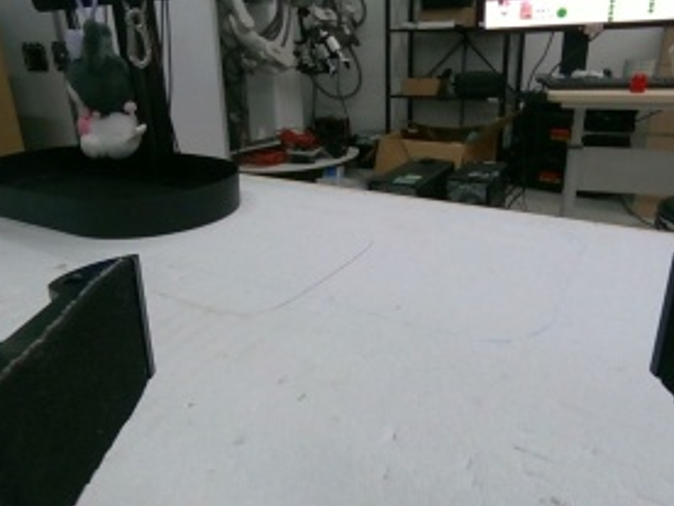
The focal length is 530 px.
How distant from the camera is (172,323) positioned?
0.900 ft

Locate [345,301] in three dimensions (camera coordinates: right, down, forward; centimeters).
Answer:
(0.5, 2.7, 29.1)

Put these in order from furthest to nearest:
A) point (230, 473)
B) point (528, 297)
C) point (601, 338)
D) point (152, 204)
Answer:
point (152, 204) > point (528, 297) > point (601, 338) > point (230, 473)

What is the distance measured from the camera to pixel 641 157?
1630 mm

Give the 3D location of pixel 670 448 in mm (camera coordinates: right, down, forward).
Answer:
(115, 68, 180)

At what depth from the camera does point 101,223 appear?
0.397 m

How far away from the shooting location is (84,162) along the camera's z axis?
60.5cm

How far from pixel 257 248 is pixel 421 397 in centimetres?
19.3

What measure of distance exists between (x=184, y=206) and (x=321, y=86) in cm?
331.8

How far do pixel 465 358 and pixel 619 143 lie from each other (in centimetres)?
257.8

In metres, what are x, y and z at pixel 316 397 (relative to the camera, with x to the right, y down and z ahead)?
(-0.008, 0.058, 0.214)

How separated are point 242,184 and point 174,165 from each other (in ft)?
0.251

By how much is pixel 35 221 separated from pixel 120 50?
0.606ft

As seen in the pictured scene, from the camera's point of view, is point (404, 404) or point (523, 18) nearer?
point (404, 404)

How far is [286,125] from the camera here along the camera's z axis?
10.550 feet

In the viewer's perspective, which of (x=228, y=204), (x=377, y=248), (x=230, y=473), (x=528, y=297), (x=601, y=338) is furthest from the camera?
(x=228, y=204)

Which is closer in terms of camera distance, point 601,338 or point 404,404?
point 404,404

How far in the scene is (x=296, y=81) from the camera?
3210 millimetres

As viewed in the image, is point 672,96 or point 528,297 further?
point 672,96

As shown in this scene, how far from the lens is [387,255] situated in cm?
35.1

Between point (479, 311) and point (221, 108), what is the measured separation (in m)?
2.461

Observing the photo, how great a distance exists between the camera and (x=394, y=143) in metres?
2.694

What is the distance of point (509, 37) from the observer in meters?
2.804
